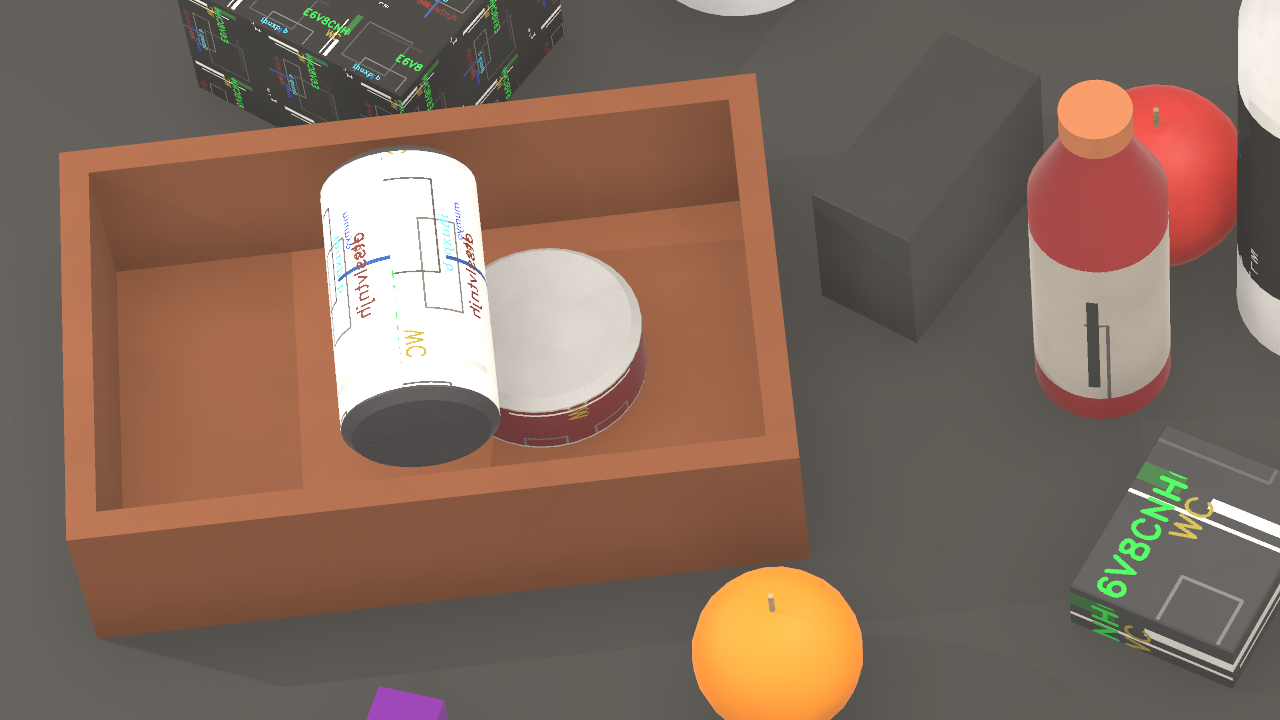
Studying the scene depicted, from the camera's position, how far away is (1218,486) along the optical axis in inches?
87.37

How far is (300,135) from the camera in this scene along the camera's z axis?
90.83 inches

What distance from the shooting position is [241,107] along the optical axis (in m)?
2.41

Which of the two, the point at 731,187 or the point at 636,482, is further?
the point at 731,187

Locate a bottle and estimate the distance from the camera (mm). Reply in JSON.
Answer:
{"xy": [1099, 259], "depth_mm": 2185}

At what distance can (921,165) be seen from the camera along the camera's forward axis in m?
2.27

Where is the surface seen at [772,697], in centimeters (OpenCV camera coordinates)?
(5.3, 13.5, 215.8)

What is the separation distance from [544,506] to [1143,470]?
0.25 meters

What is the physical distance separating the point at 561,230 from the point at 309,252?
0.363 feet

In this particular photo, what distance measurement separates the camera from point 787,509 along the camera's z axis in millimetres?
2219

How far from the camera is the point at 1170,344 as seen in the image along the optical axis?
2297 millimetres

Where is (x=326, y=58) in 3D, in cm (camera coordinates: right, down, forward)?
(-13.5, -13.0, 232.9)

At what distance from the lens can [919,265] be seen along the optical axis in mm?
2270

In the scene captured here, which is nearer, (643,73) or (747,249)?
(747,249)

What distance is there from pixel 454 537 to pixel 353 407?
0.07 metres

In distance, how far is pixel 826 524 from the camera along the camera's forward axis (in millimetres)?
2259

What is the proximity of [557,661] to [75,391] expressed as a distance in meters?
0.23

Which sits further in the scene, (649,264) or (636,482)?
(649,264)
